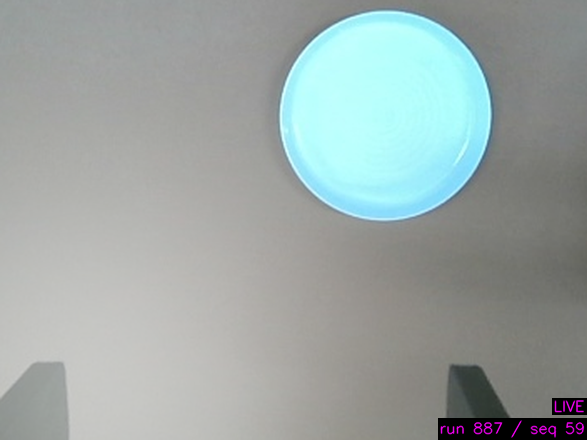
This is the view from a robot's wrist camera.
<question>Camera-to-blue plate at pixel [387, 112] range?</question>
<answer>57.6 cm, roughly.</answer>
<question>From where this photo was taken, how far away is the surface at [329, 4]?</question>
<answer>Maybe 56.4 cm.</answer>
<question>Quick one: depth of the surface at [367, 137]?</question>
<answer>I'd say 58.2 cm.</answer>
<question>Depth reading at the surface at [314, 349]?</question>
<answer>I'd estimate 63.8 cm.</answer>
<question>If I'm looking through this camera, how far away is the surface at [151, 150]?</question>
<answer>I'd estimate 60.3 cm.</answer>
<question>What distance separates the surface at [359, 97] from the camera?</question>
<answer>Looks like 57.5 cm.</answer>
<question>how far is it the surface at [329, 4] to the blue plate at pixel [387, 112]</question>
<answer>~11.0 cm</answer>
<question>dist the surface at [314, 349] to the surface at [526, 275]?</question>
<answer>My estimate is 21.2 cm.</answer>
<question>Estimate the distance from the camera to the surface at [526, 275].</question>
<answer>It's roughly 60.9 cm from the lens.</answer>
